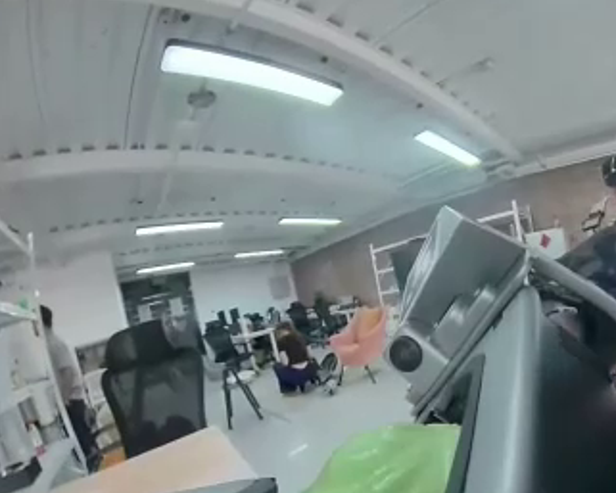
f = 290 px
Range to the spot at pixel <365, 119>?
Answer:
3.197 meters
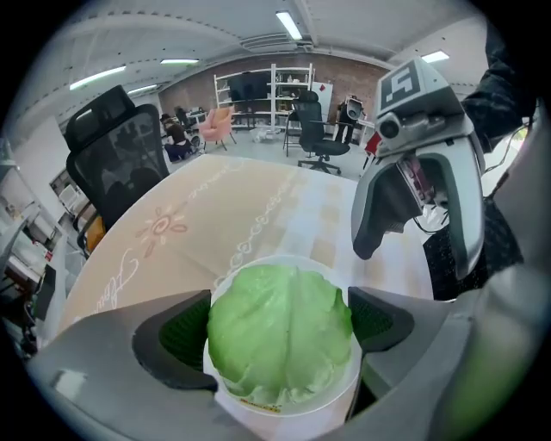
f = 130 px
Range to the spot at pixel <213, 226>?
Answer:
0.180 meters
